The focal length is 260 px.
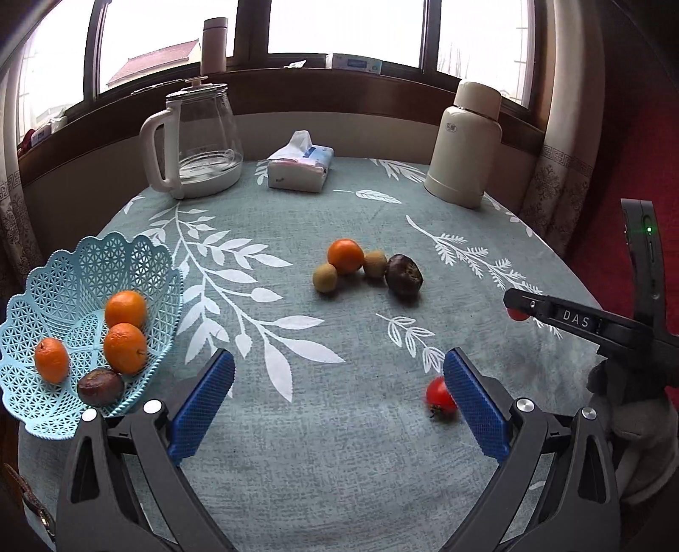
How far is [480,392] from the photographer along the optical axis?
7.6cm

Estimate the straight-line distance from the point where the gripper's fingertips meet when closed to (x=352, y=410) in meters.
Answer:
0.068

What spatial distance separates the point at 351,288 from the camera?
258 millimetres

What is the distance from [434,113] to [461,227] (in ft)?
1.455

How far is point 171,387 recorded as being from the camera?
0.156m

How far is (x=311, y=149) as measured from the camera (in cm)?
43.5

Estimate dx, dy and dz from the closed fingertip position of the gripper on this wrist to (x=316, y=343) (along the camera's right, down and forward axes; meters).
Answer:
(-0.016, 0.017, 0.076)

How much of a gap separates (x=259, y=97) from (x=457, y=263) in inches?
21.82

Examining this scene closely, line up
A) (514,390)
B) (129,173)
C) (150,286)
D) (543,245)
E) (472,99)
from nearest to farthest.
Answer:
(514,390), (150,286), (472,99), (543,245), (129,173)

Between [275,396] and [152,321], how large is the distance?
5.14 inches

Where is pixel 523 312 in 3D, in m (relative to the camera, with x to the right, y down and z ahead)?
(0.159, 0.029, 0.180)

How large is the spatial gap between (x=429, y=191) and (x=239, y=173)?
369 millimetres

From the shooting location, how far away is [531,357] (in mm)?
203

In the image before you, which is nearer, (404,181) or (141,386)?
(141,386)

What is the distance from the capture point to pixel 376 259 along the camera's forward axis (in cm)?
26.0

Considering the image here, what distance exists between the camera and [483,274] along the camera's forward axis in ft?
0.953

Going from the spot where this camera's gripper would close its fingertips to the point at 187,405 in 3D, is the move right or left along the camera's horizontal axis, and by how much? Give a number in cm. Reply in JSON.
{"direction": "left", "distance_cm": 4.9}

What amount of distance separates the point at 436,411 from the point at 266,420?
0.121m

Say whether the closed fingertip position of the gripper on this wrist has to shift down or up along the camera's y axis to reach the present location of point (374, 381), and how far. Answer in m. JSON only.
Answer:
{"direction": "down", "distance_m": 0.043}

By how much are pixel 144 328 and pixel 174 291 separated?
0.179 ft

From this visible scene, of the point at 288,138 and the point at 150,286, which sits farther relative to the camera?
the point at 288,138

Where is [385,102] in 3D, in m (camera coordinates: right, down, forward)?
(0.126, -0.452, 0.553)

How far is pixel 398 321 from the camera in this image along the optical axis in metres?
0.230

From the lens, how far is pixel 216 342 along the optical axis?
194mm

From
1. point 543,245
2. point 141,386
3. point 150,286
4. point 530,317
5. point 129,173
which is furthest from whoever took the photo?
point 129,173

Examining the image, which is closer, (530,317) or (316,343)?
(316,343)

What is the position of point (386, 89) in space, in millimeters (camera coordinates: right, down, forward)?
(126, -479, 530)
